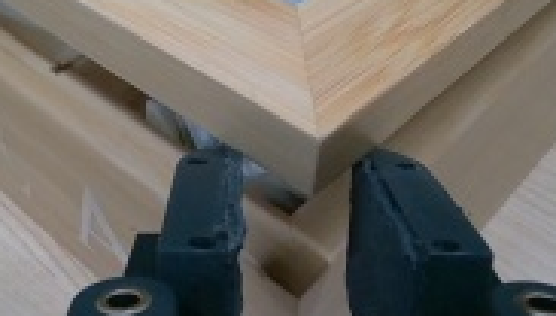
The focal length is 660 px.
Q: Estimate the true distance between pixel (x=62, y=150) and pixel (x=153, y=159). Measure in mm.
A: about 41 mm
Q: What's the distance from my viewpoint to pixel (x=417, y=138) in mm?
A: about 122 mm
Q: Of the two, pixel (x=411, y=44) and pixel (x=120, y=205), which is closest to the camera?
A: pixel (x=411, y=44)
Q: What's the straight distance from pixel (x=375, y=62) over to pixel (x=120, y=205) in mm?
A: about 70 mm
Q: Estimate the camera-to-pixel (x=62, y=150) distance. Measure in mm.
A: about 151 mm
